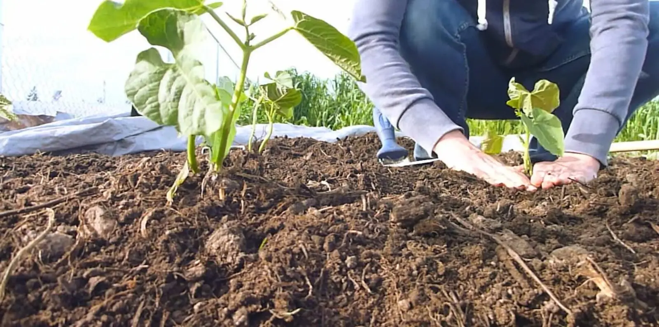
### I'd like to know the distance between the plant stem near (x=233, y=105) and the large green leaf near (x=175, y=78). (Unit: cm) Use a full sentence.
Measured point to point, the plant stem near (x=233, y=105) and the large green leaf near (x=175, y=78) are 6.2 centimetres apart.

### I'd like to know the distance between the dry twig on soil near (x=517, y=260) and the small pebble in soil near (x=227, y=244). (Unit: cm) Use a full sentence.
Measured point to point, the dry twig on soil near (x=517, y=260) and the small pebble in soil near (x=227, y=244) are 17.7 centimetres apart.

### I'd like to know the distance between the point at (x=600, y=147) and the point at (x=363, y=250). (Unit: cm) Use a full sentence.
Measured point to point, the point at (x=600, y=147) and the point at (x=363, y=250) are 34.9 centimetres apart.

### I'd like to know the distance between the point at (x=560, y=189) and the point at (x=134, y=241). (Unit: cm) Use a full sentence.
Measured point to point, the point at (x=560, y=189) and the point at (x=134, y=241) are 37.9 centimetres apart.

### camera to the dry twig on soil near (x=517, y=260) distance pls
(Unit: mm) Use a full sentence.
In this image, the depth of the dry twig on soil near (x=517, y=260) is roughly 514 millimetres.

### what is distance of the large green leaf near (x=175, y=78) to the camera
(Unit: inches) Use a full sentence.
The large green leaf near (x=175, y=78) lies at roughly 19.8 inches from the camera.

